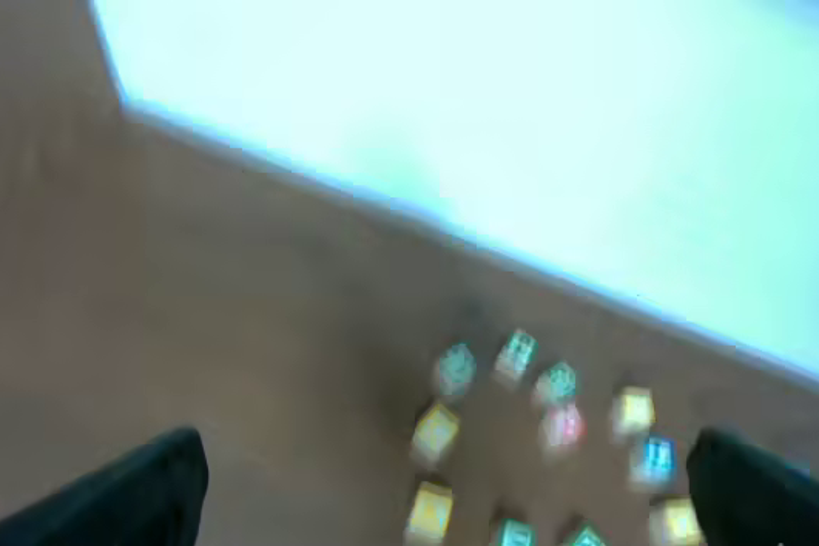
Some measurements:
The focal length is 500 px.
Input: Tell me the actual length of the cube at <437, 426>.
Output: around 2.2 inches
